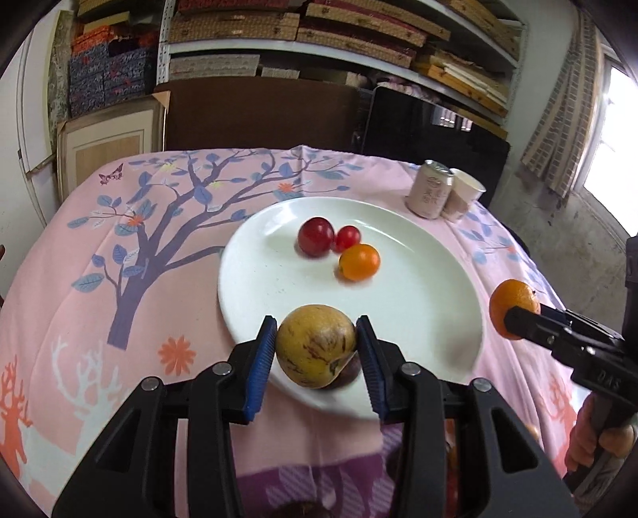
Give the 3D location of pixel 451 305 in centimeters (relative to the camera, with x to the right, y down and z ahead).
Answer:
(14.6, 4.5, 23.3)

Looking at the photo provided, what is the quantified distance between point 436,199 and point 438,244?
4.91 inches

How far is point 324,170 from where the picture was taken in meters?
0.432

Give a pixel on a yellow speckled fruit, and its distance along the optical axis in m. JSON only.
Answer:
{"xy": [315, 346], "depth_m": 0.099}

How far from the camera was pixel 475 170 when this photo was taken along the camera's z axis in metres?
1.113

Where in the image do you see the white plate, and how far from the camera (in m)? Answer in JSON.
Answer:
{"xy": [399, 303], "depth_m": 0.235}

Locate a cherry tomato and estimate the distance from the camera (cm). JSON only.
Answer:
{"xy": [348, 238], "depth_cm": 25.6}

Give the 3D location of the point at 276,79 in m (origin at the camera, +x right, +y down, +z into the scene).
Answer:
(-0.157, -0.750, 0.787)

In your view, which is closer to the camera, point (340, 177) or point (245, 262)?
point (245, 262)

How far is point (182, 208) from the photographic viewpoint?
0.281 metres

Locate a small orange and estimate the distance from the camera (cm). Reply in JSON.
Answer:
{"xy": [359, 262], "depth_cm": 22.8}

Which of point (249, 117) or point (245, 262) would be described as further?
point (249, 117)

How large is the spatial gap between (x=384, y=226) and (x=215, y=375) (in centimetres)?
27.5

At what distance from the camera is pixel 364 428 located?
0.484 ft

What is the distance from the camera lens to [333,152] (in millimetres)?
515

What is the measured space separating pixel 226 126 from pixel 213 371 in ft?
3.431

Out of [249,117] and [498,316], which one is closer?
[498,316]

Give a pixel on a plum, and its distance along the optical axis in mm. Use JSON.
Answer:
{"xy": [316, 236], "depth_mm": 241}

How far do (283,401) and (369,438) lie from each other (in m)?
0.070

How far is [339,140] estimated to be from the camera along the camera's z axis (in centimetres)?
100.3

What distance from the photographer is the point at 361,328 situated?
0.352 ft

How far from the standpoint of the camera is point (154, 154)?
1.291 feet

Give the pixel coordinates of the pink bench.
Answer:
(80, 259)
